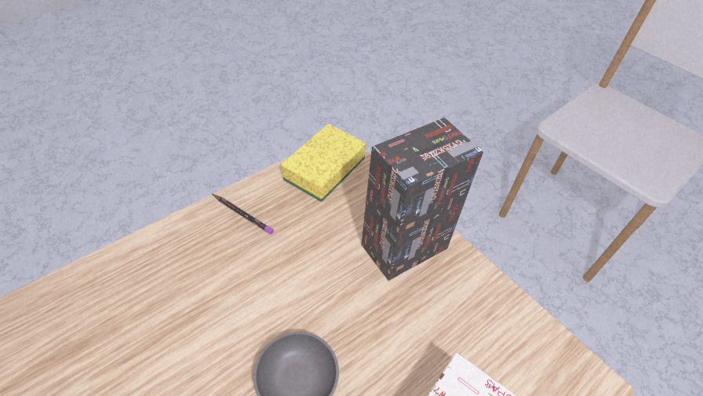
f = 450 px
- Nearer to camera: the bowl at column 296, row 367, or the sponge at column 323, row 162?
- the bowl
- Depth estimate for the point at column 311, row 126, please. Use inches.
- 83.1 in
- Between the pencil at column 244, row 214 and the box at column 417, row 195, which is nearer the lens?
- the box
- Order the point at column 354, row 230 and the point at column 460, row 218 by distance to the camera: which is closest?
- the point at column 354, row 230
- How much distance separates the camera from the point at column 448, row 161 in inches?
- 17.7 in
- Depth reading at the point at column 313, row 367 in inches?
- 19.1 in
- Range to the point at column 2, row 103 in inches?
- 83.4 in
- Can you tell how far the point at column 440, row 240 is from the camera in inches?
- 22.1 in
